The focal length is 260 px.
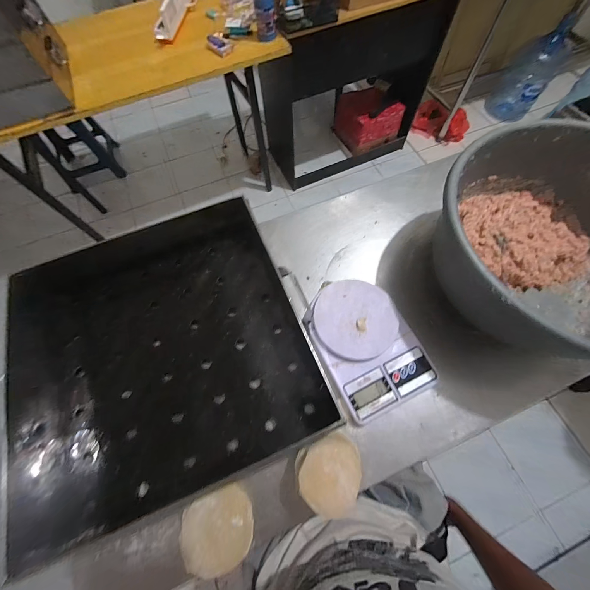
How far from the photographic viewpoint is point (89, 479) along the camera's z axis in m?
0.380

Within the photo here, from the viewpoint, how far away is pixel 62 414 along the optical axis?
407 mm

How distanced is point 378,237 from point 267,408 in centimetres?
37.8

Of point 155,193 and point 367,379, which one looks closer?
point 367,379

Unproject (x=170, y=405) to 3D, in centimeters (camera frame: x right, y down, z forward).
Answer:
(-19.4, 17.2, 40.9)

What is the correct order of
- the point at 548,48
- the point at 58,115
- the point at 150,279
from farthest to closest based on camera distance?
the point at 548,48 → the point at 58,115 → the point at 150,279

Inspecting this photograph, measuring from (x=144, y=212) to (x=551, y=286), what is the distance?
1822mm

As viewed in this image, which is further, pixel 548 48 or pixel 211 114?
pixel 211 114

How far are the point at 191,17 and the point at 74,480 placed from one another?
58.69 inches

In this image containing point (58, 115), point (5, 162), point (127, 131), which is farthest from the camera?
point (127, 131)

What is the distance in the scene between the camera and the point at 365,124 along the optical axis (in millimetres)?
1492

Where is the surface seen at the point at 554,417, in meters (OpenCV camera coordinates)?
(1.104, 0.519, 1.115)

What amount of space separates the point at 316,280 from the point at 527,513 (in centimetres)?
135.8

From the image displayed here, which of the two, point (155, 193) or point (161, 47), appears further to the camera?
point (155, 193)

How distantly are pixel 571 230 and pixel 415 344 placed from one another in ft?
1.248

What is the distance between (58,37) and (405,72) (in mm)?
1450

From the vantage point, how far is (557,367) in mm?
458

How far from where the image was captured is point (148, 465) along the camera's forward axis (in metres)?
0.379

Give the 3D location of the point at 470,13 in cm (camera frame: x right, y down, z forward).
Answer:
(100.7, -160.9, 150.2)

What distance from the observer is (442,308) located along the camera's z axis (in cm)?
46.2

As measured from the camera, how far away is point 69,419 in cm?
40.1

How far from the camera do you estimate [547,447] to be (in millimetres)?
1093

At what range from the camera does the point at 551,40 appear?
141.3 centimetres
